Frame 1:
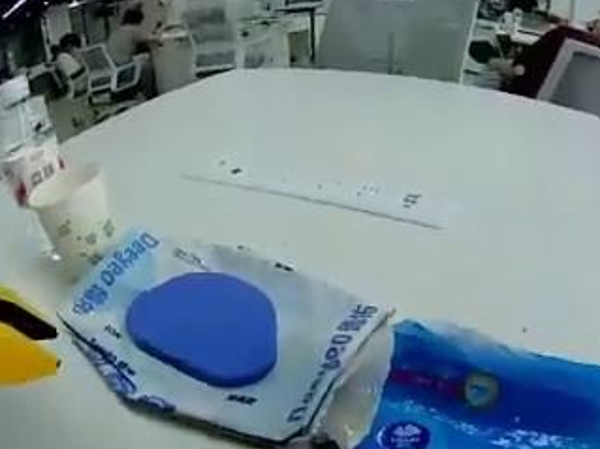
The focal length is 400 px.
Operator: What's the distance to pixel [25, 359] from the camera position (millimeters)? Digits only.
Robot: 146
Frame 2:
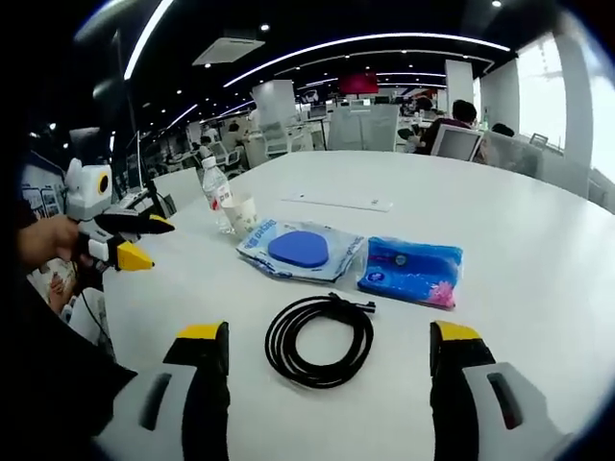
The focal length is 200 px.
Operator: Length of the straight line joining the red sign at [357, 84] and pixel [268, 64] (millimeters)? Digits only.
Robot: 2697
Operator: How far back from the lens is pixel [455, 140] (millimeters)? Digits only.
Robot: 1167
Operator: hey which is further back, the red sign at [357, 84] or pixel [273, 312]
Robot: red sign at [357, 84]
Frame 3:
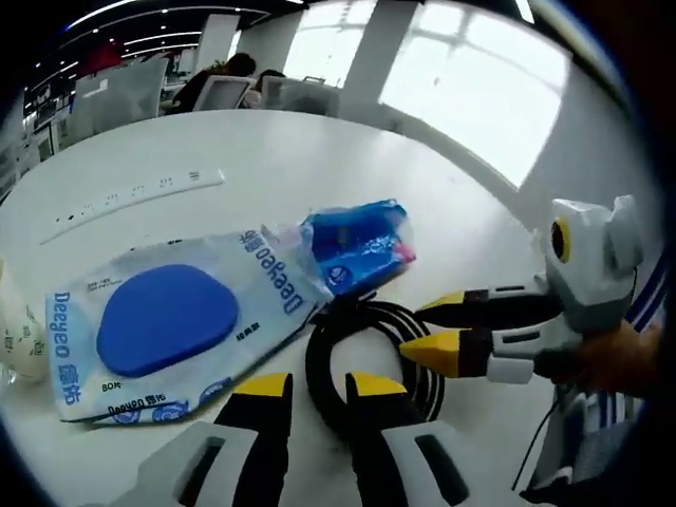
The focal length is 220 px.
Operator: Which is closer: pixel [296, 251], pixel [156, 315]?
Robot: pixel [156, 315]
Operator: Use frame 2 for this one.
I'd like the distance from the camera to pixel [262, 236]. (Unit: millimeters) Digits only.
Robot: 380
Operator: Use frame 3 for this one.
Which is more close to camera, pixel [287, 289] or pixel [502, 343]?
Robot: pixel [502, 343]
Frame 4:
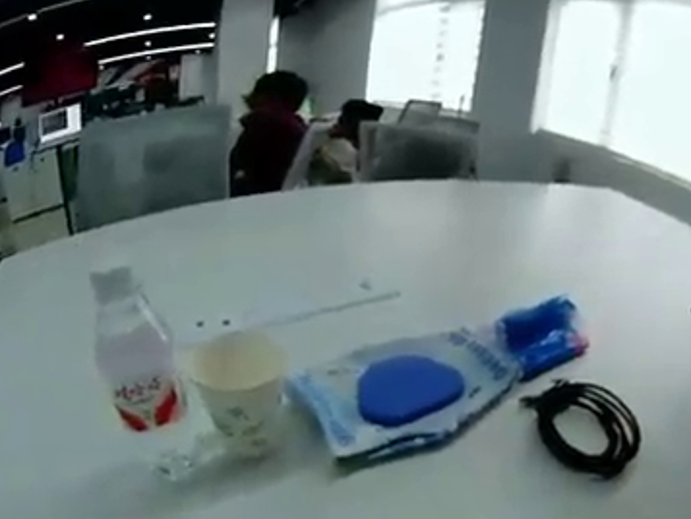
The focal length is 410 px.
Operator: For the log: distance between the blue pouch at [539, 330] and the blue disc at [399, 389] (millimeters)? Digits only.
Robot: 190
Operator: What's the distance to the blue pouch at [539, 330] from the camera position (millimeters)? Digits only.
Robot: 429
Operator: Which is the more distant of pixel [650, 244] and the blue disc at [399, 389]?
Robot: pixel [650, 244]
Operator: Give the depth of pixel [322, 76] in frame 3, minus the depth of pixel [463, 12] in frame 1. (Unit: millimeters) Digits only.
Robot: 1653
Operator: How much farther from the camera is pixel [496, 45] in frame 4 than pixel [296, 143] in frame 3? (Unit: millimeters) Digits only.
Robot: 2425
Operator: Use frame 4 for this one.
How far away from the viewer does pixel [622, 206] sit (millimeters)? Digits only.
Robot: 1172
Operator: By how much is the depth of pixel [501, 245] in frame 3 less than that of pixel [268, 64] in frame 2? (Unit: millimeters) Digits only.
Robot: 3055
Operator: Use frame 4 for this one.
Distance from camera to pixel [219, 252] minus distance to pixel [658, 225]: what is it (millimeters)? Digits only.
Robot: -315
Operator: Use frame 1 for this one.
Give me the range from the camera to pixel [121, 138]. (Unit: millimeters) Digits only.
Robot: 666
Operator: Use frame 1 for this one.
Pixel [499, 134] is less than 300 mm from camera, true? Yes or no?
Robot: no
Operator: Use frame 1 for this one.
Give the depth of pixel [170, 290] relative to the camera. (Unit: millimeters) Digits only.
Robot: 269
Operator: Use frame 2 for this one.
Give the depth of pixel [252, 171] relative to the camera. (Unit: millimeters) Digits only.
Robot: 948
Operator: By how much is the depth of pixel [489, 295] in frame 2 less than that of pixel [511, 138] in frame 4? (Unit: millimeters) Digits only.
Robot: 2668
